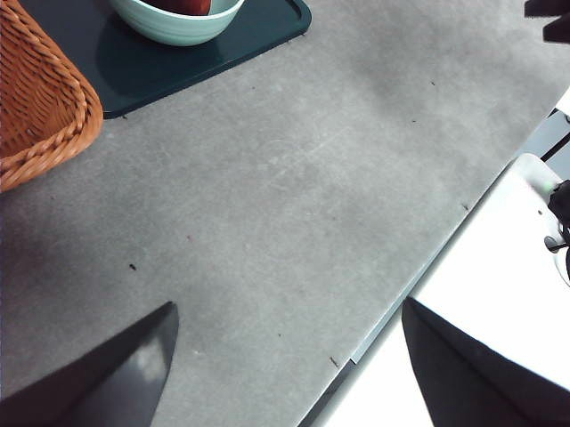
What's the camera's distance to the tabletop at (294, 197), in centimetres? Around 34.6 cm
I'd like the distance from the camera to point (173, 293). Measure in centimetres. Around 27.9 cm
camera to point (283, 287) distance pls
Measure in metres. Around 0.309 m
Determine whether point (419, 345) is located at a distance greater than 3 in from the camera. Yes
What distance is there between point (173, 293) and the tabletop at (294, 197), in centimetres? Around 12.8 cm
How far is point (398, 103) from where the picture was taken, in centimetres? Around 44.2 cm
